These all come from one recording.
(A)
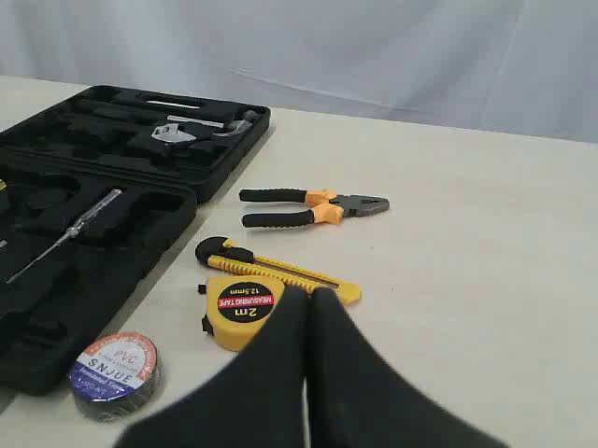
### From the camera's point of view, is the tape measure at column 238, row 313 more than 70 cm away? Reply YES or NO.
NO.

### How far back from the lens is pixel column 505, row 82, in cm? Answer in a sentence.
It's 78.3 cm away.

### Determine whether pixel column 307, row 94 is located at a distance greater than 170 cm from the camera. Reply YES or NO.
NO.

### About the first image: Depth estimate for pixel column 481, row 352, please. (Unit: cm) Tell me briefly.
Approximately 32.6 cm.

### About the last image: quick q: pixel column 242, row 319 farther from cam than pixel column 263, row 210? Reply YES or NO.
NO.

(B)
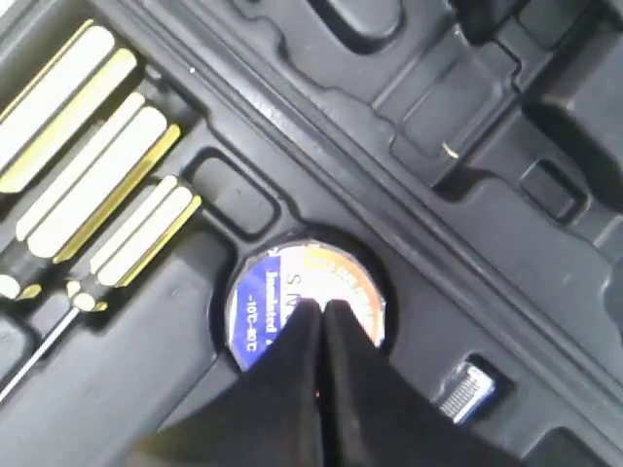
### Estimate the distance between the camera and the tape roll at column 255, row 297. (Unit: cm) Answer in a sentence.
It's about 15.5 cm away.

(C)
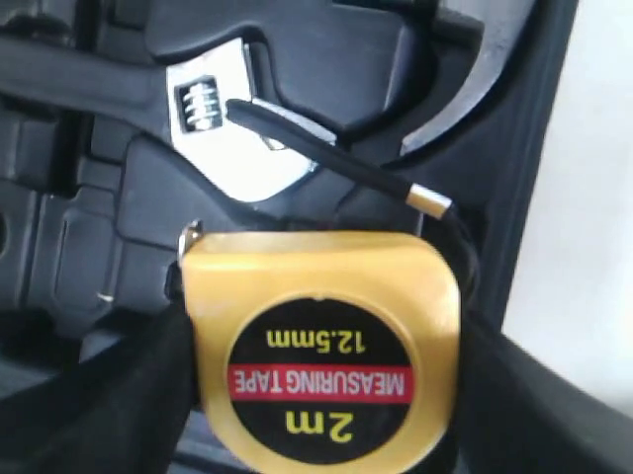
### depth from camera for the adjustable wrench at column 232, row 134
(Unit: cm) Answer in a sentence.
It's roughly 15.7 cm from the lens.

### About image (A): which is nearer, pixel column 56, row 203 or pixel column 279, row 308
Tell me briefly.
Pixel column 279, row 308, I think.

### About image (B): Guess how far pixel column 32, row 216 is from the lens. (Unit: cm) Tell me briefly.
Close to 15.5 cm.

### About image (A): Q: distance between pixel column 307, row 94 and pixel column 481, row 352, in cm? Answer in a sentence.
It comes to 65.5 cm.

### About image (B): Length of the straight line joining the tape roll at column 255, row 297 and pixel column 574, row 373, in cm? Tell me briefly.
Roughly 10.9 cm in a straight line.

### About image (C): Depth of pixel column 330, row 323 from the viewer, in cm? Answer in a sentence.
The depth is 10.1 cm.

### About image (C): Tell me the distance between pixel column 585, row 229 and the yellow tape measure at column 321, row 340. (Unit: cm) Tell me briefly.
approx 10.7 cm

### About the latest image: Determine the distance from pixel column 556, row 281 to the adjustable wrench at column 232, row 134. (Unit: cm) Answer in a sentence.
It's about 11.5 cm.

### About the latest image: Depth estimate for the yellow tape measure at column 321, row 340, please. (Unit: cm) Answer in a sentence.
The yellow tape measure at column 321, row 340 sits about 9.5 cm away.

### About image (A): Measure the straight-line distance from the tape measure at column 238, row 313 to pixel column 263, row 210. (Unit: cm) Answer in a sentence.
It's about 15.7 cm.

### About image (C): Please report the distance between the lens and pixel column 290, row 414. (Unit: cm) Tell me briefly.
Close to 6.9 cm.

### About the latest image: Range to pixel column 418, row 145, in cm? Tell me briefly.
14.3 cm.

